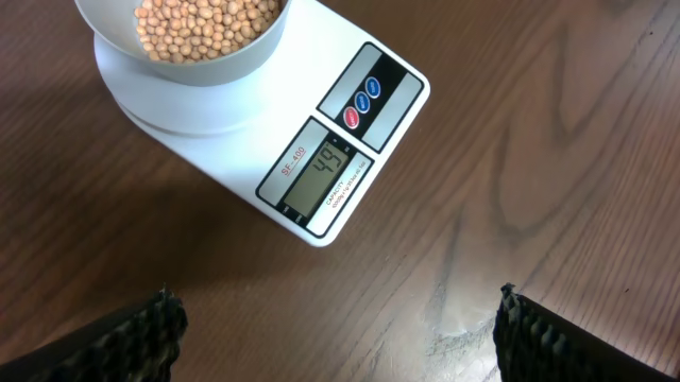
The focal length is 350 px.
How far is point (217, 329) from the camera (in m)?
0.227
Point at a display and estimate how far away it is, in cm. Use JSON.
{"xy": [324, 169], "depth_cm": 23.7}
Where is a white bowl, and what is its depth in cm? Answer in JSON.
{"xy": [109, 17], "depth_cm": 18.8}
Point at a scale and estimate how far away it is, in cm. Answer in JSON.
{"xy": [291, 132], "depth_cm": 23.6}
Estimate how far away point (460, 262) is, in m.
0.250
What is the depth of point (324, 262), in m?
0.241
